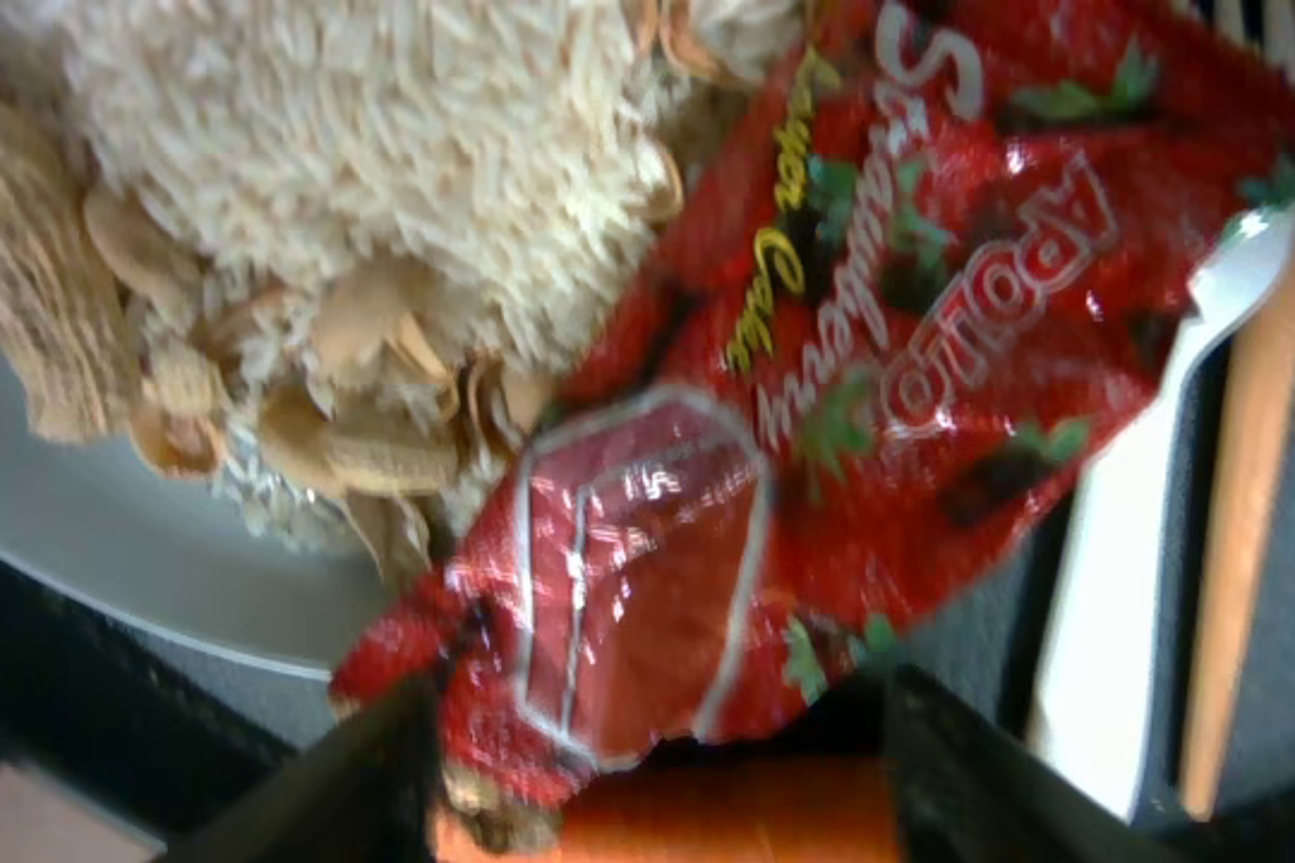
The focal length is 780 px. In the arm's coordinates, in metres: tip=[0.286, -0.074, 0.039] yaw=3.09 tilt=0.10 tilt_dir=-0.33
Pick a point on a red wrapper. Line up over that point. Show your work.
Red wrapper: at (871, 360)
Going straight down, the gripper lands at: (669, 651)
Error right in the picture ≈ 0.022 m
Error up in the picture ≈ 0.041 m
Picture right, in the arm's axes = (cos(yaw), sin(yaw)) = (cos(3.09), sin(3.09)) = (-0.999, 0.052)
Picture up, in the arm's axes = (-sin(yaw), cos(yaw)) = (-0.052, -0.999)
Move = error right · picture right + error up · picture up = 0.022 · (-0.999, 0.052) + 0.041 · (-0.052, -0.999) = (-0.024, -0.040) m
New position = tip + move = (0.286, -0.074) + (-0.024, -0.040) = (0.262, -0.114) m
Length of the move = √((-0.024)² + (-0.040)²) = 0.047 m
Lined up before the move (within 0.02 m)? 0.047 ≥ 0.02, so no
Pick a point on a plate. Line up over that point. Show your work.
Plate: at (121, 535)
Going straight down, the gripper lands at: (669, 651)
Error right in the picture ≈ -0.096 m
Error up in the picture ≈ -0.001 m
Picture right, in the arm's axes = (cos(yaw), sin(yaw)) = (cos(3.09), sin(3.09)) = (-0.999, 0.052)
Picture up, in the arm's axes = (-sin(yaw), cos(yaw)) = (-0.052, -0.999)
Move = error right · picture right + error up · picture up = -0.096 · (-0.999, 0.052) + (-0.001) · (-0.052, -0.999) = (0.096, -0.004) m
New position = tip + move = (0.286, -0.074) + (0.096, -0.004) = (0.382, -0.078) m
Length of the move = √(0.096² + (-0.004)²) = 0.096 m
Lined up before the move (within 0.02 m)? 0.096 ≥ 0.02, so no
